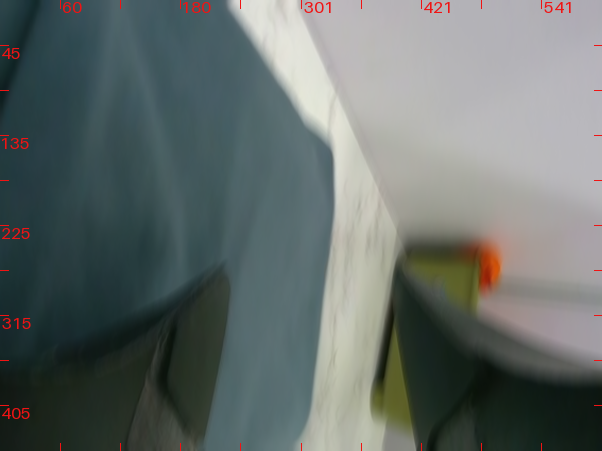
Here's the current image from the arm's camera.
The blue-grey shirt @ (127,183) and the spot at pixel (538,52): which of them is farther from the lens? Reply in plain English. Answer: The spot at pixel (538,52) lies farther out.
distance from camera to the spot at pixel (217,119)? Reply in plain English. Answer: About 6.8 inches from the camera.
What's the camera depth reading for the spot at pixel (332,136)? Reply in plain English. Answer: Somewhere near 21.9 inches.
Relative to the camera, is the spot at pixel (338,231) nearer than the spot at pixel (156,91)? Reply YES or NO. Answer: NO
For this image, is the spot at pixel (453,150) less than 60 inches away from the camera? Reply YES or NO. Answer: YES
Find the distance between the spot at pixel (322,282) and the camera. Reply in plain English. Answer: It's about 11.2 inches away.
